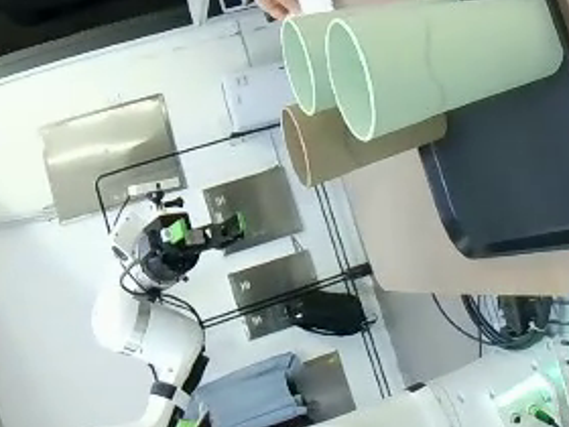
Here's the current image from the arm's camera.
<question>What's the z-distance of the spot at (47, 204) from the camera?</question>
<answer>Approx. 410.2 cm</answer>
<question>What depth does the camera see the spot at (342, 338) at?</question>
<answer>Approx. 420.8 cm</answer>
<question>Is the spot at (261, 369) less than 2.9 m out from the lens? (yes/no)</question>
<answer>No</answer>
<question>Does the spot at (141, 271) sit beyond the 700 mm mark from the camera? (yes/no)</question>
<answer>Yes</answer>
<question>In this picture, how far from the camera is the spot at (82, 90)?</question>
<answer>Approx. 423.6 cm</answer>
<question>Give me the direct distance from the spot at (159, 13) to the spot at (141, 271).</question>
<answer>Approx. 362.8 cm</answer>
